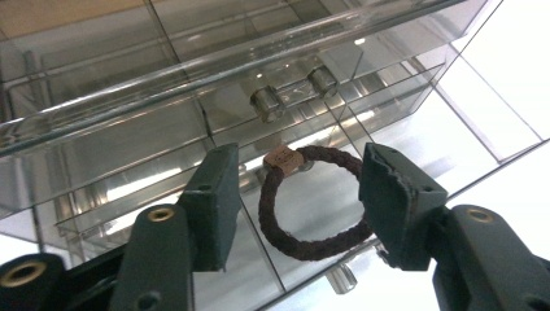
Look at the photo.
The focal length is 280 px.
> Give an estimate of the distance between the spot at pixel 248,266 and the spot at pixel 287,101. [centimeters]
10.2cm.
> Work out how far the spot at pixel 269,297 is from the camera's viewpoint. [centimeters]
15.6cm.
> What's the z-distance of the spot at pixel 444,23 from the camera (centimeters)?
13.4cm.
